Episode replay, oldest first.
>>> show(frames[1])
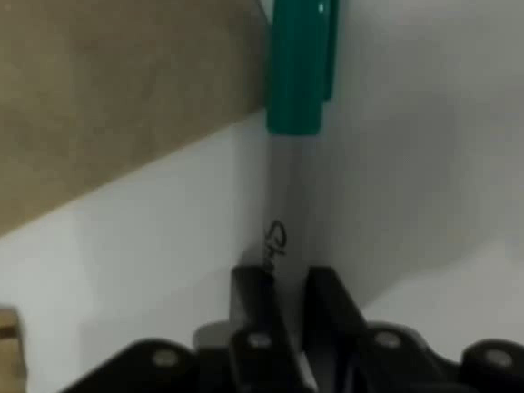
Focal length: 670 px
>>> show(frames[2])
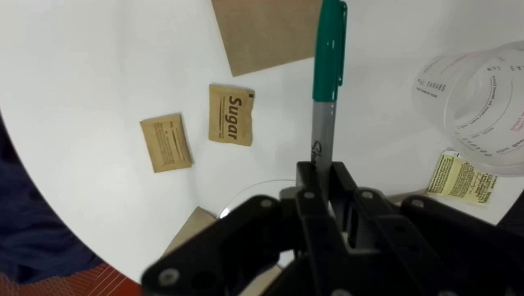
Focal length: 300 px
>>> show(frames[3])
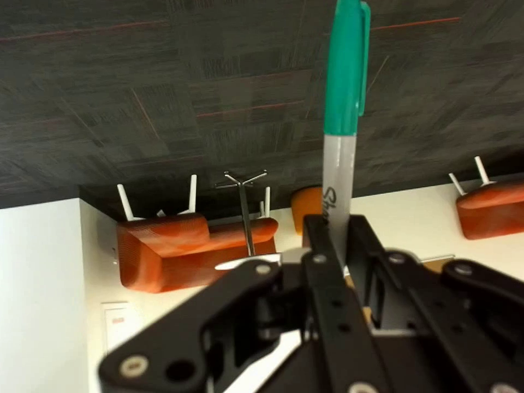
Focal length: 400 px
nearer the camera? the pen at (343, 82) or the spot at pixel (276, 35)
pen at (343, 82)

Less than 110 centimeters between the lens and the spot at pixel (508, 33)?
no

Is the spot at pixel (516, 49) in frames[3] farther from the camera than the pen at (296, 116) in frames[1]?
yes

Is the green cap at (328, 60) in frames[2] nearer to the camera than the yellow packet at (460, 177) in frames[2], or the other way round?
green cap

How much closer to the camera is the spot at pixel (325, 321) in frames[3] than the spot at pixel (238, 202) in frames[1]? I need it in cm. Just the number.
7.3

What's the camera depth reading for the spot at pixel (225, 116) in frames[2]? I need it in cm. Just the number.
32.1

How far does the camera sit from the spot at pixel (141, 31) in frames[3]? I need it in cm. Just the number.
150.4

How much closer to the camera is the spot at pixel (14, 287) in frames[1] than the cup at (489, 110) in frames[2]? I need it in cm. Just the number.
12.3

